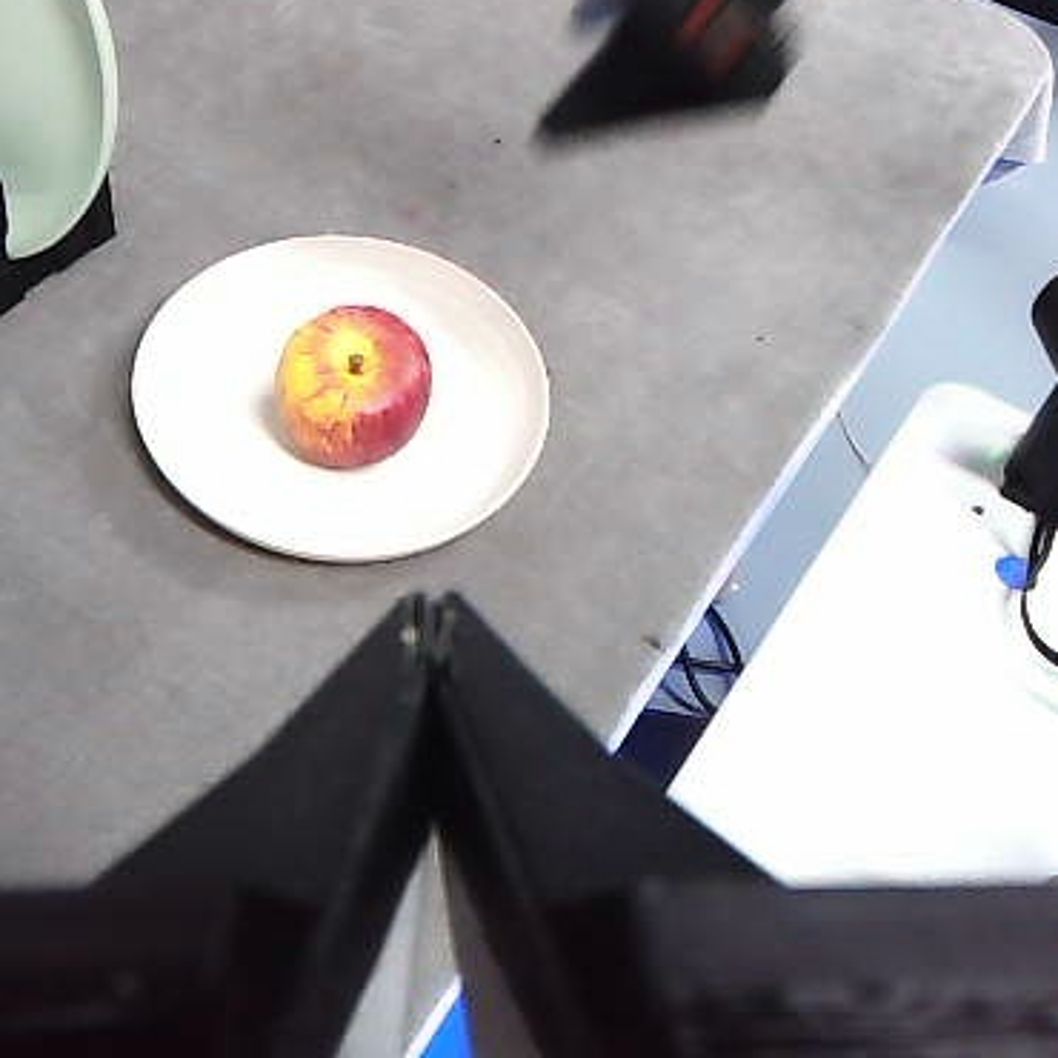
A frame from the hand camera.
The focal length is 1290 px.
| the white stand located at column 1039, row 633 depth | 0.597 m |
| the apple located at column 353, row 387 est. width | 0.072 m |
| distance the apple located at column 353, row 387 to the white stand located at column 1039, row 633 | 0.333 m |
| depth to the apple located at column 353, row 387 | 0.583 m |
